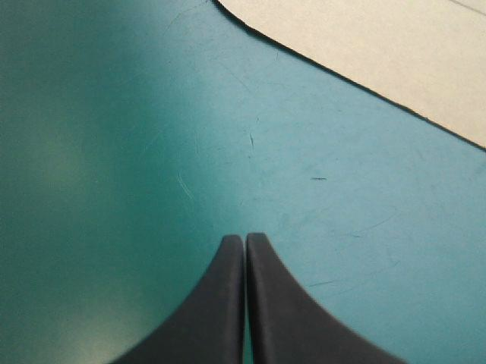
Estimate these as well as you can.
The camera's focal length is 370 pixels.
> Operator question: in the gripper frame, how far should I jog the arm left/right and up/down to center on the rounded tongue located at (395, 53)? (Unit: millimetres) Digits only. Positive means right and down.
[104, -51]
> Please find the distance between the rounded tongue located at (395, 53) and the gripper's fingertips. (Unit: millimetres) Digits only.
198
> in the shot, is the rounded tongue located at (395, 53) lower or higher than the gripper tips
higher
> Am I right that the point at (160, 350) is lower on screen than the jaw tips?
yes
